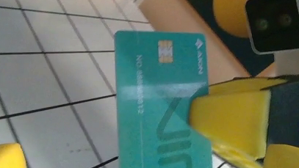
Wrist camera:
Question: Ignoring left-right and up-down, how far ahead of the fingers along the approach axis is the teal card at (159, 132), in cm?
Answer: approximately 4.0 centimetres

